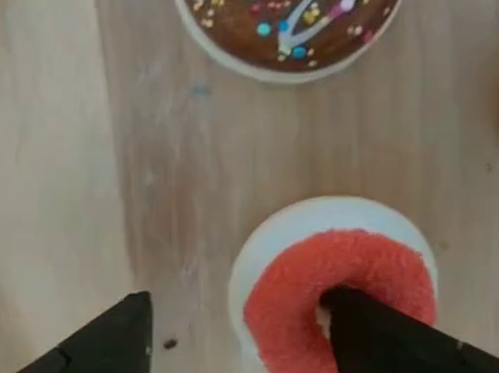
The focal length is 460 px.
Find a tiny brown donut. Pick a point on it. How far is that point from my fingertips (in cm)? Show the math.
Where the fingertips would meet: at (237, 301), depth ≈ 11.0 cm
Tiny brown donut: at (284, 31), depth ≈ 8.9 cm
Ahead = object depth − fingertip depth = 8.9 − 11.0 = -2.1 cm
Right of the fingertips ≈ 0.7 cm
Down from the fingertips ≈ -5.7 cm
Straight-line distance = √(ahead² + right² + down²) = √((-2.1)² + 0.7² + (-5.7)²) = 6.1 cm
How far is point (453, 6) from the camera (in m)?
0.104
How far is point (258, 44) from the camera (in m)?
0.091
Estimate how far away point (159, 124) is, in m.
0.117
